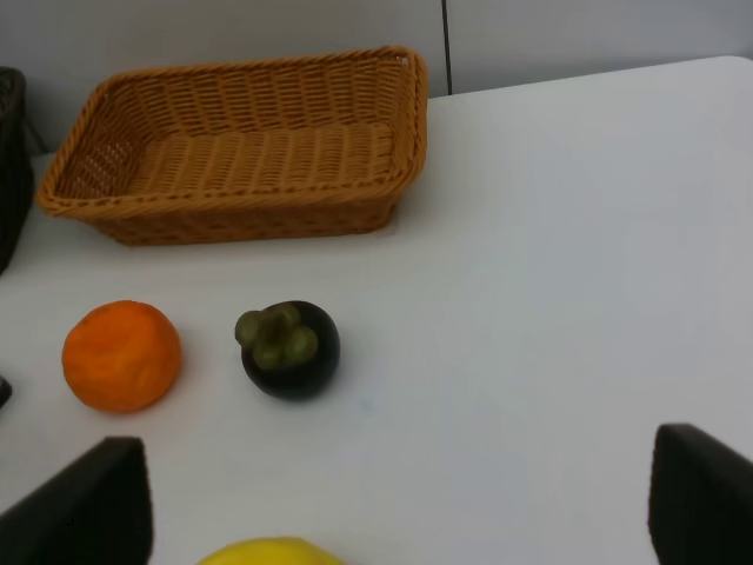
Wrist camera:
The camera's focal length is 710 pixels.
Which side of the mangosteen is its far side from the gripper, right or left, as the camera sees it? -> left
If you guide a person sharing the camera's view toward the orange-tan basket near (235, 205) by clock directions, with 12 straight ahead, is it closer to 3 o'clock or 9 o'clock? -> 9 o'clock
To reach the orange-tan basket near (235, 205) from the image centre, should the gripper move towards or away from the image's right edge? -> away from
